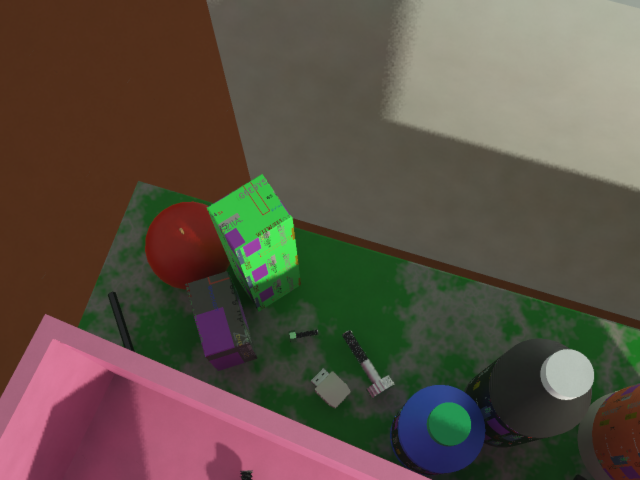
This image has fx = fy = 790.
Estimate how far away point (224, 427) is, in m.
0.69
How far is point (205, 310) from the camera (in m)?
0.64
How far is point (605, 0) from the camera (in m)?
0.65
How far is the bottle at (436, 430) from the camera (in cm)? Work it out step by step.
Actual size: about 6.4 cm
Endpoints: (407, 401), (469, 463)
Apparent size = sqrt((469 - 407)^2 + (463 - 401)^2) = 88 px
Distance = focal length * actual size / apparent size = 790 * 6.4 / 88 = 57.5 cm
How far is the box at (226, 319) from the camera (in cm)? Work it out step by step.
Actual size: about 3.9 cm
Endpoints: (197, 328), (243, 314)
Apparent size = sqrt((243 - 197)^2 + (328 - 314)^2) = 48 px
Distance = focal length * actual size / apparent size = 790 * 3.9 / 48 = 64.2 cm
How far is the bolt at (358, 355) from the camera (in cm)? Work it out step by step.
Actual size: about 6.2 cm
Endpoints: (344, 333), (383, 392)
Apparent size = sqrt((383 - 344)^2 + (392 - 333)^2) = 71 px
Distance = focal length * actual size / apparent size = 790 * 6.2 / 71 = 69.0 cm
